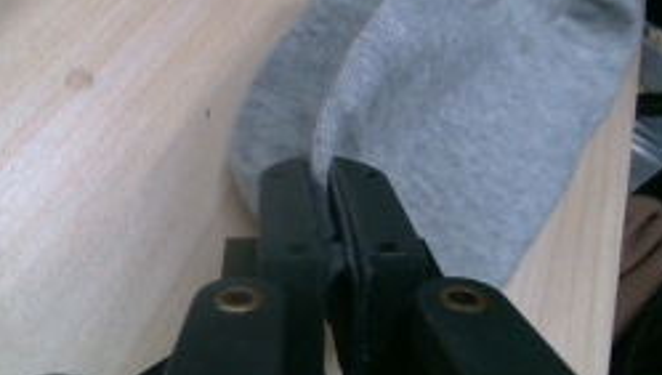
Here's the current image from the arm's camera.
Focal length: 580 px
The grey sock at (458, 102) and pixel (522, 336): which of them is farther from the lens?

grey sock at (458, 102)

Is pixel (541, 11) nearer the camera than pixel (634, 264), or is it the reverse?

pixel (541, 11)

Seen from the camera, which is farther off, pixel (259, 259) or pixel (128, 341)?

pixel (128, 341)

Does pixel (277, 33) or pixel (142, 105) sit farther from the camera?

pixel (277, 33)

